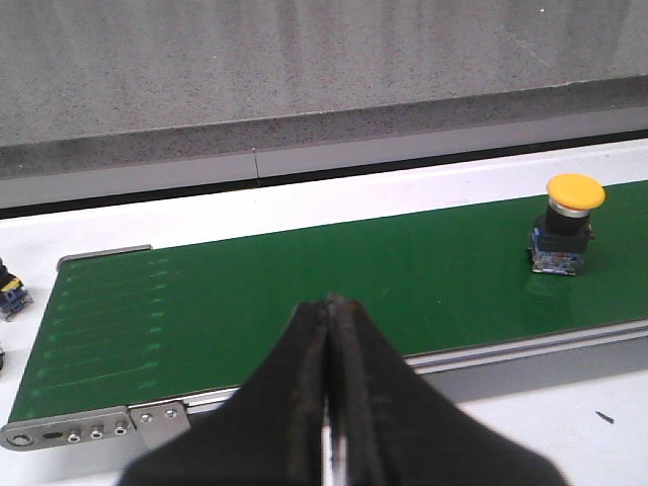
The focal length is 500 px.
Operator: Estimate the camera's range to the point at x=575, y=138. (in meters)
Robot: 0.660
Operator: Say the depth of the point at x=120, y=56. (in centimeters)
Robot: 69.4
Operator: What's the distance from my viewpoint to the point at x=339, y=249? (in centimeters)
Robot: 42.3
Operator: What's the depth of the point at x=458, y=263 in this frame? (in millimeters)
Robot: 405
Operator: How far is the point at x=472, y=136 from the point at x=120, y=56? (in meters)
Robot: 0.489
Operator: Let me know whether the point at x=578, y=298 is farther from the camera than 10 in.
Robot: Yep
